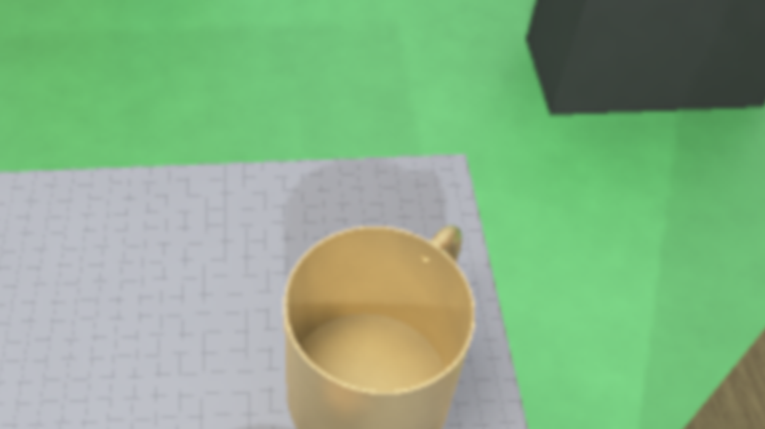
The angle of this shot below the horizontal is 53°.
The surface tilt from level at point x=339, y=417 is 90°.
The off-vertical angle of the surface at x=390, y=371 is 90°.
